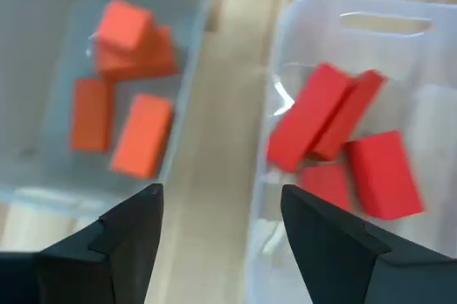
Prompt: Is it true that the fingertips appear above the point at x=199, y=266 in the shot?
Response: Yes.

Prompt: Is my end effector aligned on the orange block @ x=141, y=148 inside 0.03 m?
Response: No.

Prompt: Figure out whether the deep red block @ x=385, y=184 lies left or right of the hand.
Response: Right.

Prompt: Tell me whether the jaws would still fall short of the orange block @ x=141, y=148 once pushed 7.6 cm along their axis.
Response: Yes.

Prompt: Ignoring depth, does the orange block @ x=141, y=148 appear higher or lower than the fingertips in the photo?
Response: Higher.

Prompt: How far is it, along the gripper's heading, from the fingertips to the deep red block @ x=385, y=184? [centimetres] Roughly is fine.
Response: ~8 cm.

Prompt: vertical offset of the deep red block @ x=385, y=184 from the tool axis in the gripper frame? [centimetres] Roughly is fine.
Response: Down by 4 cm.

